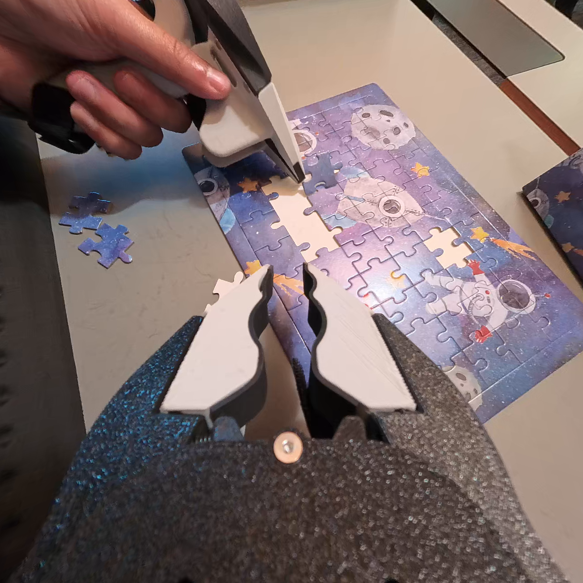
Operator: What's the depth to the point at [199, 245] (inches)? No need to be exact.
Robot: 8 in
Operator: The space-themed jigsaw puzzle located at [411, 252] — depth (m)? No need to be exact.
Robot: 0.20 m
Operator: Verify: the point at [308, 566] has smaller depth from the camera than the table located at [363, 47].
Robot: yes
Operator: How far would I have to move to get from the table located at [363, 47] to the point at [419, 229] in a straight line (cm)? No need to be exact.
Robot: 24 cm
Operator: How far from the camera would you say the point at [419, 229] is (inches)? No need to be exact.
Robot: 8 in
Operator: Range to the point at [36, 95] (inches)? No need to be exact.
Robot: 6 in
